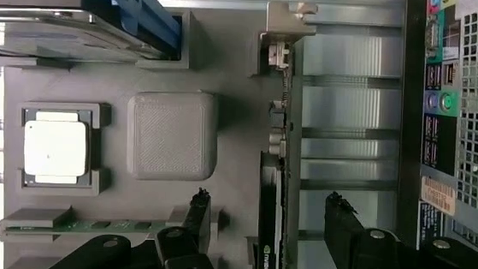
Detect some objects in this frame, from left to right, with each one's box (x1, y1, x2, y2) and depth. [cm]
- gray component holder tray: [16, 102, 111, 196], 23.5 cm
- gray textured square box: [127, 92, 217, 181], 10.8 cm

